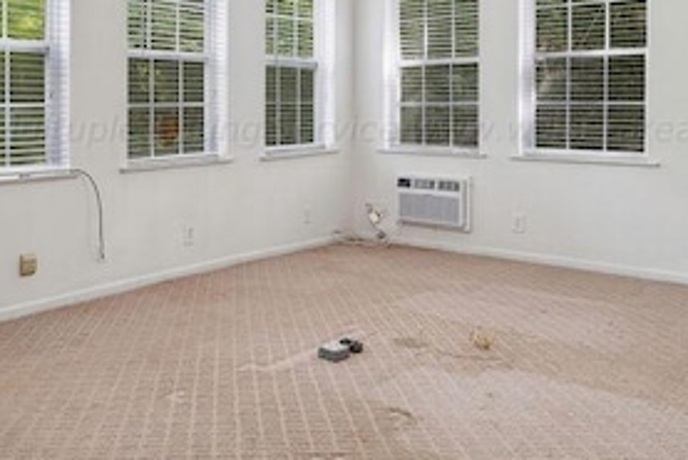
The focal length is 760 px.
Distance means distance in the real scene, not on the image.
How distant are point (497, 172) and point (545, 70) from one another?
86 cm

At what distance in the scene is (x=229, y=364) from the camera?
362cm

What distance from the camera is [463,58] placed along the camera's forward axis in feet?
20.2

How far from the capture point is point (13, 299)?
4256mm

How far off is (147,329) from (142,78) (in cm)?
176

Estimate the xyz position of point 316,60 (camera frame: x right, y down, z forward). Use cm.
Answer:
(-25, -148, 650)

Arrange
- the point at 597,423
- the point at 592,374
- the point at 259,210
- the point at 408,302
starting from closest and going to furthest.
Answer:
the point at 597,423 → the point at 592,374 → the point at 408,302 → the point at 259,210

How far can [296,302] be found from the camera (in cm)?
477

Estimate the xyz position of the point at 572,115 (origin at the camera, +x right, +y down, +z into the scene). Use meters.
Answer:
(1.68, -0.87, 5.77)

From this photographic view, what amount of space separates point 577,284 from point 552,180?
88cm

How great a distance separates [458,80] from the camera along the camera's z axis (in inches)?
246

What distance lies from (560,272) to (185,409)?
11.3ft

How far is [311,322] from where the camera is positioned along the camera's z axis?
435 centimetres

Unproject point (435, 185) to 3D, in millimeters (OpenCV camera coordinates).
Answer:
(735, -393, 6359)

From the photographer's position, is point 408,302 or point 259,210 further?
point 259,210

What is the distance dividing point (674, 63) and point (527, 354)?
2554 millimetres

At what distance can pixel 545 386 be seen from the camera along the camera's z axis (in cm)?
347

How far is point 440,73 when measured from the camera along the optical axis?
6331 mm

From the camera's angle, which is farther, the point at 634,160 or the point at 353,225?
the point at 353,225

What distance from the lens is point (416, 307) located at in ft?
15.5

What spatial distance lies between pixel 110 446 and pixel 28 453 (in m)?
0.28

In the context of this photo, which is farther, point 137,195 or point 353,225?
point 353,225

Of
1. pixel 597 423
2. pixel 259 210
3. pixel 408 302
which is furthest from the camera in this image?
pixel 259 210
